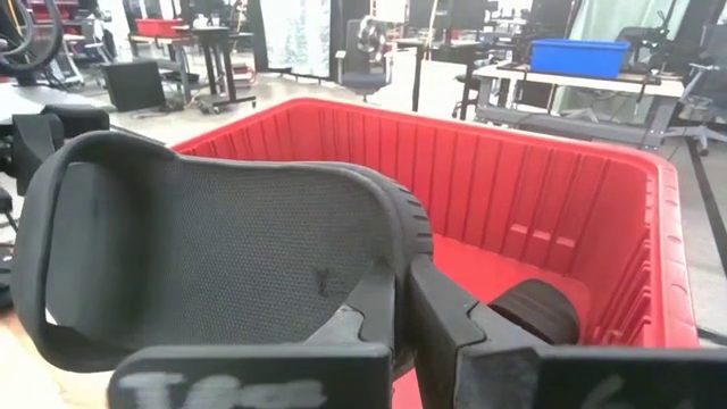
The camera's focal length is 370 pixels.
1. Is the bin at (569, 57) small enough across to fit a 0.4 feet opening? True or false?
false
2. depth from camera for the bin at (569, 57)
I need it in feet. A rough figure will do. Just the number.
8
